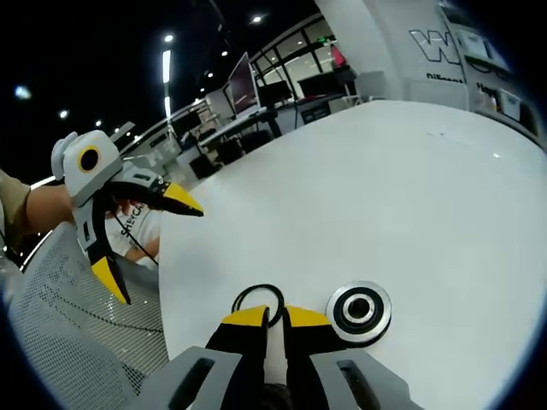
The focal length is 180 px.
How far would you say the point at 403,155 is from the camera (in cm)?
22.3

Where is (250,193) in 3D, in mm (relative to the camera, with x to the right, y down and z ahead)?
(-42, -38, 302)

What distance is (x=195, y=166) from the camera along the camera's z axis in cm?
261.0

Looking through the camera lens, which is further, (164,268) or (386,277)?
(164,268)

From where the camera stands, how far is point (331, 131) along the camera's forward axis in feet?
1.406

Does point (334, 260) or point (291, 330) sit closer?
point (291, 330)

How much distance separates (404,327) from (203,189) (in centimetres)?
46.8

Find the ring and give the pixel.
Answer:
[256,299]

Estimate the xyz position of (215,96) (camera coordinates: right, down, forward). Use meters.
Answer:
(-1.362, -2.728, 3.284)

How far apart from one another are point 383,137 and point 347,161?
124 mm

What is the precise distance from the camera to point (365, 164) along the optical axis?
242 millimetres

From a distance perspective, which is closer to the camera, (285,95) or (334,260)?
(334,260)

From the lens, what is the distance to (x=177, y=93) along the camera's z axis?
8.499 ft

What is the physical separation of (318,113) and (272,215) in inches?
65.23

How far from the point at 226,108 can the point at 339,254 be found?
4.331 m

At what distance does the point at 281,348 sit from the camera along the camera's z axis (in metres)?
0.103

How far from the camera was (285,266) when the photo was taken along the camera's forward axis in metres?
0.161

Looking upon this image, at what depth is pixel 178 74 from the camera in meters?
2.044
